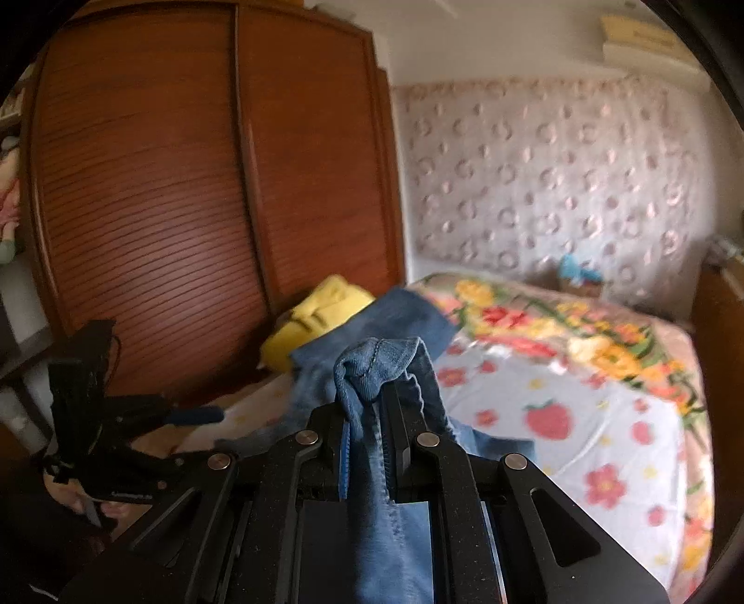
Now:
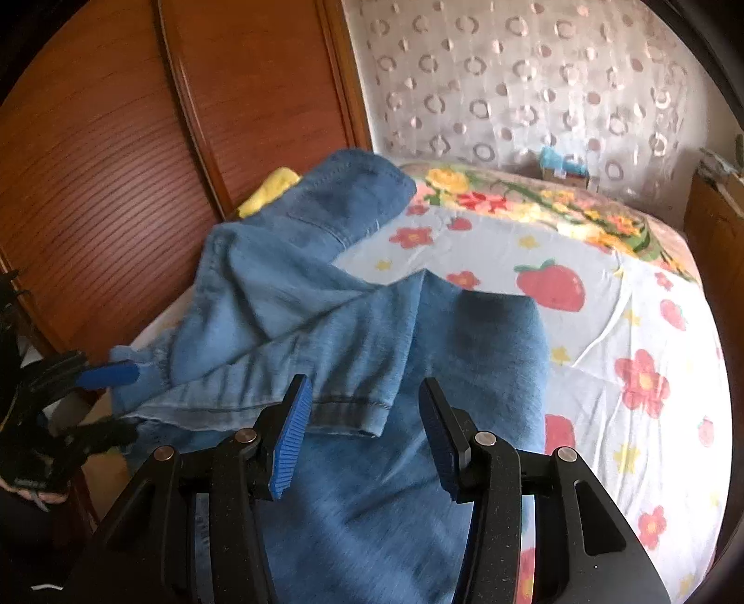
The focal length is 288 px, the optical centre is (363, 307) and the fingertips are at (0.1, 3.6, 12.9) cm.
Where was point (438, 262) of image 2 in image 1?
[469, 402]
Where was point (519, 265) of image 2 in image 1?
[527, 404]
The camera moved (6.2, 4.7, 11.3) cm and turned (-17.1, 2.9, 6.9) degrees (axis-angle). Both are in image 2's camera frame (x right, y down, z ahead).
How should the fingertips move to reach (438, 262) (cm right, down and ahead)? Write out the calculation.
Match in image 1: (469, 402)
Lens distortion: too large to triangulate
Depth ≈ 29.9 cm
Right of the camera ≈ 8.0 cm
Down from the camera ≈ -4.9 cm
From the fingertips = (right, down, depth) − fingertips = (8.0, -4.9, 29.9) − (0.1, 3.6, 12.9) = (7.9, -8.5, 17.0) cm
Between the fingers? no
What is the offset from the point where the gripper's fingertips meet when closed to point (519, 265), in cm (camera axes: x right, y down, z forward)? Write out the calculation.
Match in image 1: (527, 404)
Lens distortion: too large to triangulate
Depth ≈ 27.2 cm
Right of the camera ≈ 16.6 cm
Down from the camera ≈ -4.5 cm
From the fingertips = (right, down, depth) − fingertips = (16.6, -4.5, 27.2) − (0.1, 3.6, 12.9) = (16.5, -8.1, 14.3) cm
Between the fingers? no
